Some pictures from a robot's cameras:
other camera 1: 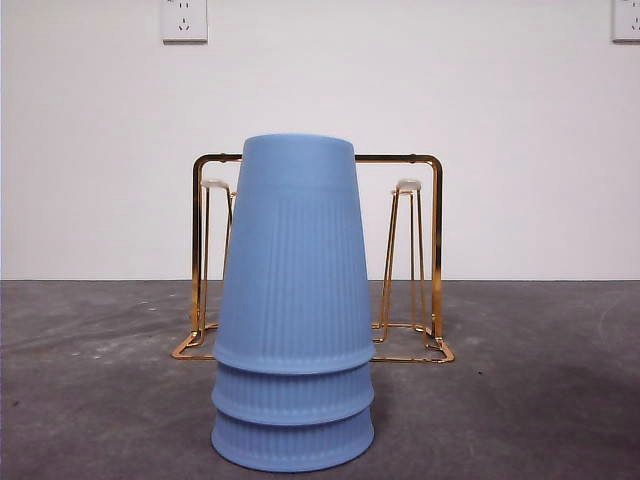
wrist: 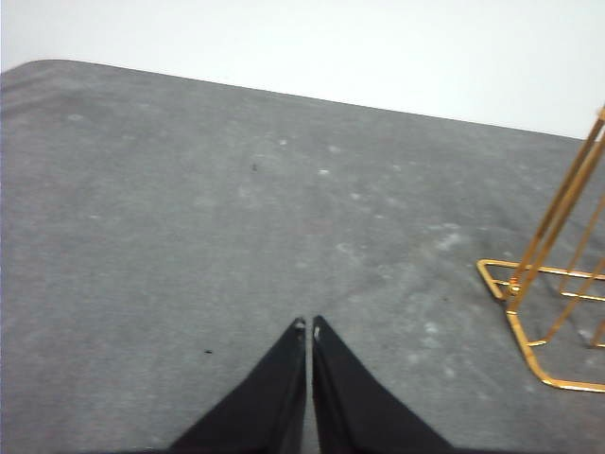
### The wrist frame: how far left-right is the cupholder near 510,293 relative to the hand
right 15.9 cm

